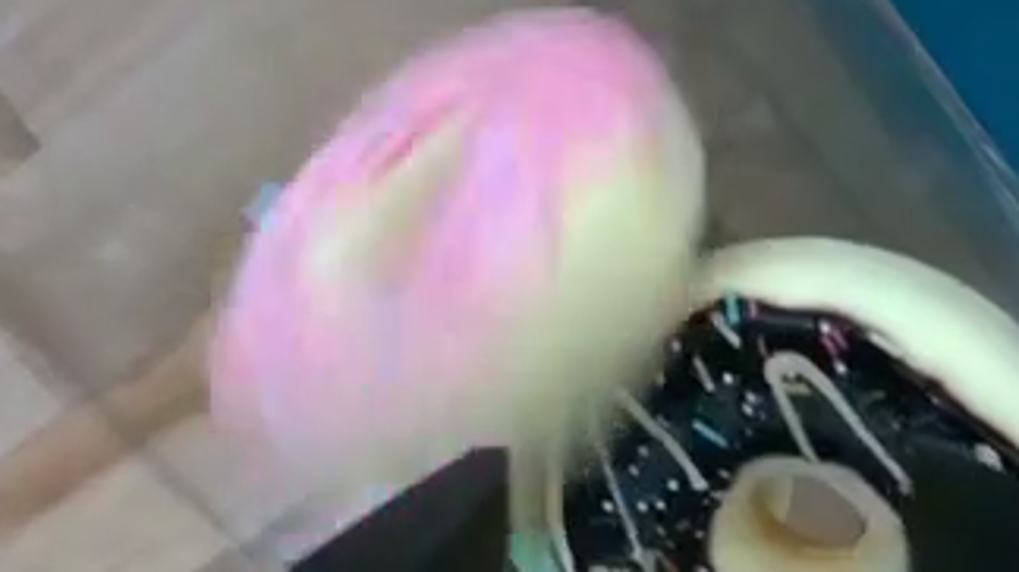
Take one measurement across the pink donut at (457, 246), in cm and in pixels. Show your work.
True size ≈ 5.0 cm
Edges: (330, 141), (614, 389)
Size in the image = √((614 - 330)² + (389 - 141)²) = 377 px
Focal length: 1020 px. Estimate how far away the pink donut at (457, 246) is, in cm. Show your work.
Depth = focal length · true size / size in the image = 1020 · 5.0 / 377 = 13.5 cm
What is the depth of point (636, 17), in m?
0.20
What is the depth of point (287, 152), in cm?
20.1
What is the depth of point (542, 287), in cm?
12.4
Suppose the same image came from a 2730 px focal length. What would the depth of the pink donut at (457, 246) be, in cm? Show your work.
Depth = focal length · true size / size in the image = 2730 · 5.0 / 377 = 36.2 cm
